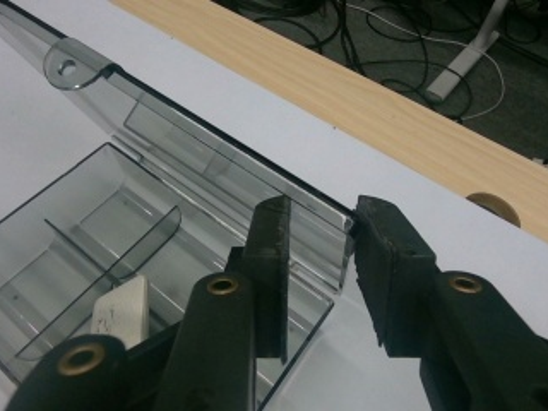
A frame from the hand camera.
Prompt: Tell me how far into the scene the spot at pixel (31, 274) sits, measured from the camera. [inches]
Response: 9.9

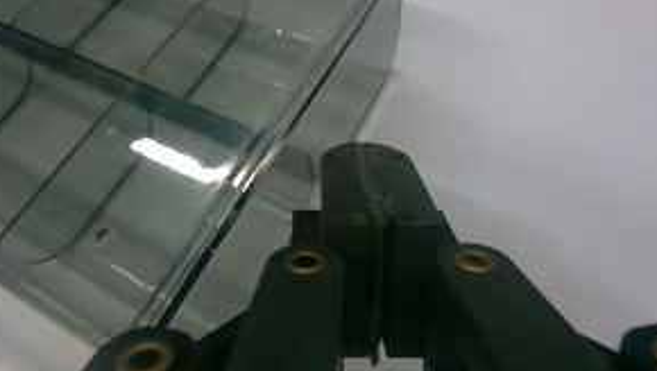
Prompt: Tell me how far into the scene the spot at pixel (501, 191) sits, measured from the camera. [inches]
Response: 5.9

